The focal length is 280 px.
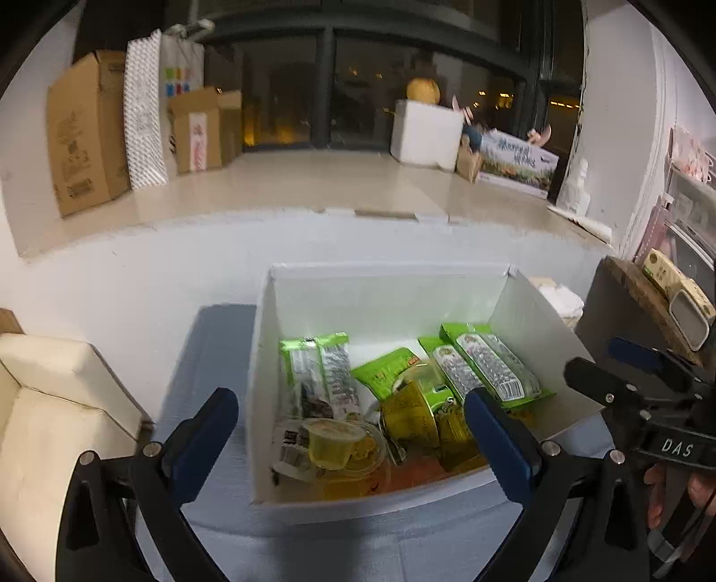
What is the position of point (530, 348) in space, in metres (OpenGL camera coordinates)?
(0.206, -0.044, -0.269)

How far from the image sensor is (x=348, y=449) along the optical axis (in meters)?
0.182

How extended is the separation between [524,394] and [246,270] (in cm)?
38.6

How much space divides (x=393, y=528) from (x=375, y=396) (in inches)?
5.31

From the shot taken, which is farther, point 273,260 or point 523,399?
point 273,260

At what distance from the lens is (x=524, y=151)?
55.9cm

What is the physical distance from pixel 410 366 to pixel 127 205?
58.7cm

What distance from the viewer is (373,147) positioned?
0.774 metres

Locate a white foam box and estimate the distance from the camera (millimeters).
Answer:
(425, 130), 585 millimeters

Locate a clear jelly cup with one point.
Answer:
[334, 443]

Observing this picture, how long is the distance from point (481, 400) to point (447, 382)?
19.0 cm

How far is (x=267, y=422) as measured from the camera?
175 millimetres

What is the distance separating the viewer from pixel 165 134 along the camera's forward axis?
422mm

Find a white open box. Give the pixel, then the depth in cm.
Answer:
[389, 291], 28.9 cm

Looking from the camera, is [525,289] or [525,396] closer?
[525,396]

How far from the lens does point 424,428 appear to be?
21.6 cm

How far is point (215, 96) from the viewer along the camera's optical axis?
1.369ft

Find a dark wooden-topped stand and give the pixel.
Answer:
[627, 305]

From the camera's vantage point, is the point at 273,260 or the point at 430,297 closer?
the point at 430,297

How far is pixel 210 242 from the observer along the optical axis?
34.2 centimetres

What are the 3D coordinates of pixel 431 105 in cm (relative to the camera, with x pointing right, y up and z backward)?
(20.4, 53.2, -54.8)

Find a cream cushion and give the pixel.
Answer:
(49, 403)
